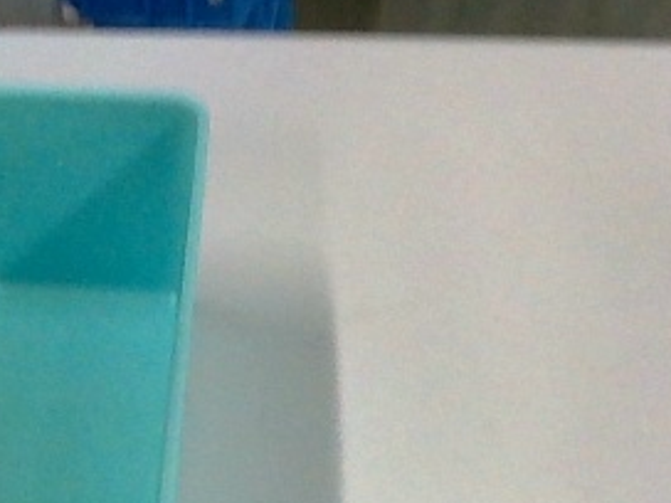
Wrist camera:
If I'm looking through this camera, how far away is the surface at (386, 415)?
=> about 39cm
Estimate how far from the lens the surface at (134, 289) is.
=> about 40cm
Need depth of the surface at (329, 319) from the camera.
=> about 42cm
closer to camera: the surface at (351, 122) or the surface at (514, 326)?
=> the surface at (514, 326)
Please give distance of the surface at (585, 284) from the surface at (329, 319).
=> about 12cm
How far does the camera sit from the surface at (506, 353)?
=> about 42cm
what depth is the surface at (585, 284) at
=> about 45cm
